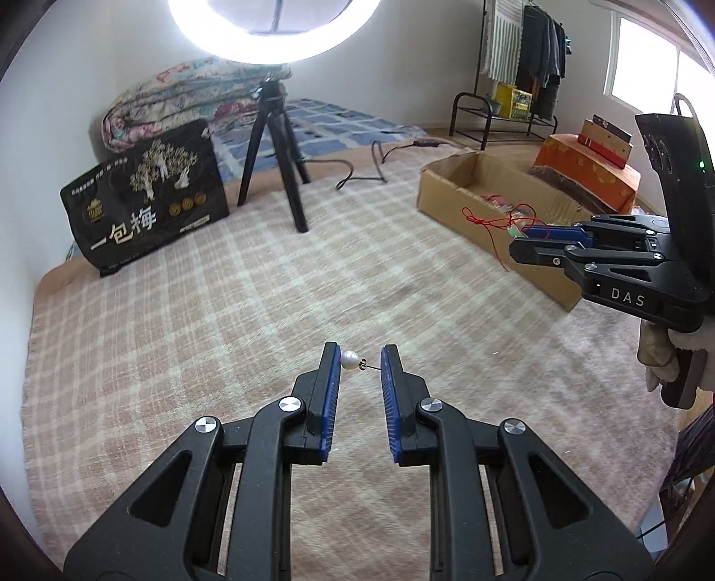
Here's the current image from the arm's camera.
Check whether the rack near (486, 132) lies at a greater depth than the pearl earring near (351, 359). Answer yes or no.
Yes

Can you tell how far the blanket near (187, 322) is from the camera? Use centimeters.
Around 22.6 cm

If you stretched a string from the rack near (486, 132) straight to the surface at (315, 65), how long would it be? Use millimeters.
Around 1172 mm

